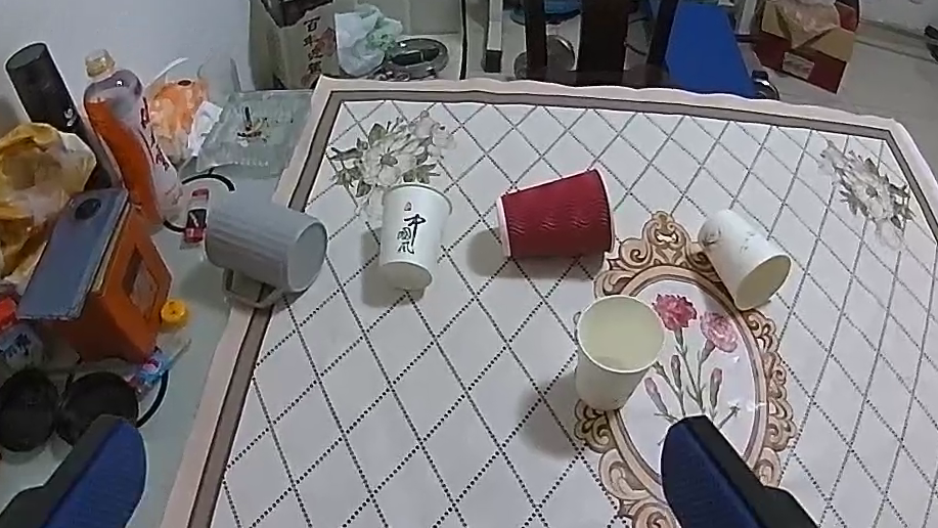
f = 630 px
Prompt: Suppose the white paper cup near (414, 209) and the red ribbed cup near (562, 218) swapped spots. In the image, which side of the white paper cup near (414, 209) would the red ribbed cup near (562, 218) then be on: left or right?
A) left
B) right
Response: A) left

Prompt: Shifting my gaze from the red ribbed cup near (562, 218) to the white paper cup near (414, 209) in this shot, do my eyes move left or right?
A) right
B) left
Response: B) left

